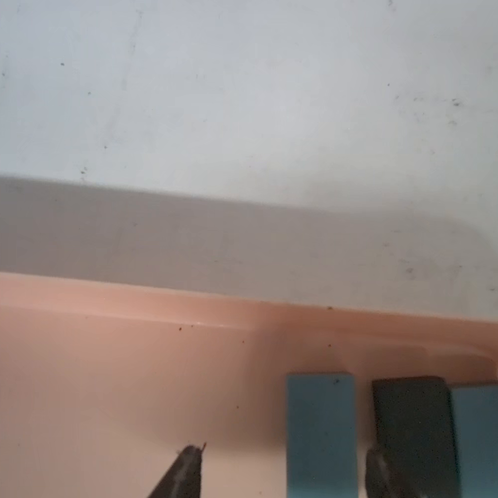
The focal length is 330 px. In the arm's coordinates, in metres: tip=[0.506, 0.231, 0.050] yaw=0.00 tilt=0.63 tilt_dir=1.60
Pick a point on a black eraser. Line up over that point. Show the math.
Black eraser: pixel (411, 426)
Spot straight below the gripper: (286, 442)
Offset right in the picture ≈ 0.044 m
Offset up in the picture ≈ 0.005 m
Picture right, in the arm's axes = (cos(yaw), sin(yaw)) = (cos(0.00), sin(0.00)) = (1.000, 0.000)
Picture up, in the arm's axes = (-sin(yaw), cos(yaw)) = (0.000, 1.000)
Move = offset right × picture right + offset up × picture up = 0.044 × (1.000, 0.000) + 0.005 × (0.000, 1.000) = (0.044, 0.005) m
Goal = tip + move = (0.506, 0.231) + (0.044, 0.005) = (0.550, 0.236) m
Distance to move = √(0.044² + 0.005²) = 0.044 m
Lined up already (within 0.02 m)? 0.044 ≥ 0.02, so no
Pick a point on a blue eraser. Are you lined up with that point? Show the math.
Blue eraser: pixel (320, 446)
Spot straight below the gripper: (286, 442)
Offset right in the picture ≈ 0.012 m
Offset up in the picture ≈ -0.002 m
Picture right, in the arm's axes = (cos(yaw), sin(yaw)) = (cos(0.00), sin(0.00)) = (1.000, 0.000)
Picture up, in the arm's axes = (-sin(yaw), cos(yaw)) = (0.000, 1.000)
Move = offset right × picture right + offset up × picture up = 0.012 × (1.000, 0.000) + (-0.002) × (0.000, 1.000) = (0.012, -0.002) m
Goal = tip + move = (0.506, 0.231) + (0.012, -0.002) = (0.518, 0.229) m
Distance to move = √(0.012² + (-0.002)²) = 0.012 m
Lined up (within 0.02 m)? 0.012 < 0.02, so yes
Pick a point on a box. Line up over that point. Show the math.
Box: pixel (17, 392)
Spot straight below the gripper: (286, 442)
Offset right in the picture ≈ -0.102 m
Offset up in the picture ≈ 0.013 m
Picture right, in the arm's axes = (cos(yaw), sin(yaw)) = (cos(0.00), sin(0.00)) = (1.000, 0.000)
Picture up, in the arm's axes = (-sin(yaw), cos(yaw)) = (0.000, 1.000)
Move = offset right × picture right + offset up × picture up = -0.102 × (1.000, 0.000) + 0.013 × (0.000, 1.000) = (-0.102, 0.013) m
Goal = tip + move = (0.506, 0.231) + (-0.102, 0.013) = (0.404, 0.244) m
Distance to move = √((-0.102)² + 0.013²) = 0.103 m
Lined up already (within 0.02 m)? 0.103 ≥ 0.02, so no
